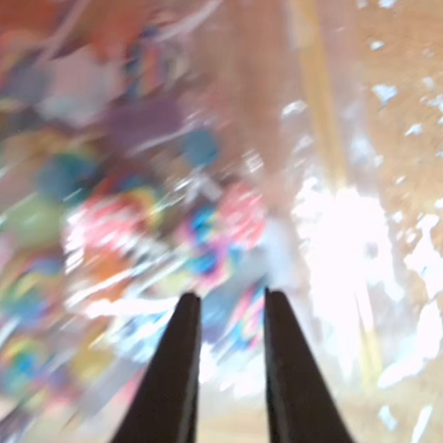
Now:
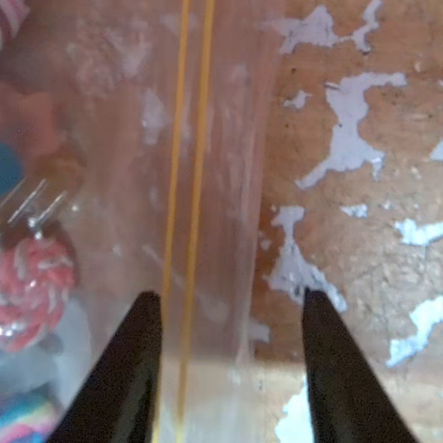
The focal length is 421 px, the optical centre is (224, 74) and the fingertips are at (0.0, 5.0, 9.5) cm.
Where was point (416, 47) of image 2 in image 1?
out of view
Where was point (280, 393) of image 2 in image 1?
[403, 332]
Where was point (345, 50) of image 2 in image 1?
out of view
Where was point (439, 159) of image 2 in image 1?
out of view
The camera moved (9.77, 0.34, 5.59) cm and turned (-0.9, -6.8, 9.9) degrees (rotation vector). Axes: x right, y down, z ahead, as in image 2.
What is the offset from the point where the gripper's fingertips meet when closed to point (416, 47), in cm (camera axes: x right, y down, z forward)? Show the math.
Same point in image 1: out of view, so can't triangulate
Depth ≈ 10.6 cm
Right of the camera = (x - centre x) * depth / focal length = (416 - 224) * 10.6 / 421 = 4.8 cm
Down from the camera = (y - centre y) * depth / focal length = (47 - 74) * 10.6 / 421 = -0.7 cm
Offset = (right, down, depth) - fingertips = (4.8, -0.7, 10.6) - (0.0, 5.0, 9.5) = (4.8, -5.7, 1.1) cm
If I closed now, would that point be between the fingertips? no
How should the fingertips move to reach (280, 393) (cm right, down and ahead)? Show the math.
Same point in image 1: (403, 332)
Lens distortion: small
Corrected for the turn = (403, 332) rotated by (0.9, 6.8, -9.9) degrees = (508, 299)
Disparity in x = 508 - 280 = 228 px
Pixels from centre = 508 - 224 = 284 px
Depth = (focal length * move right - pixels from centre * move ahead) / disparity = (421 * 9.77 - 284 * 5.59) / 228 = (4113.17 - 1587.56) / 228 = 2525.61 / 228 = 11.1 cm
Right of the camera ≈ 1.5 cm
Down from the camera ≈ 7.9 cm
Offset = (right, down, depth) - fingertips = (1.5, 7.9, 11.1) - (0.0, 5.0, 9.5) = (1.5, 2.9, 1.6) cm
If I closed now, would that point be between the fingertips? no
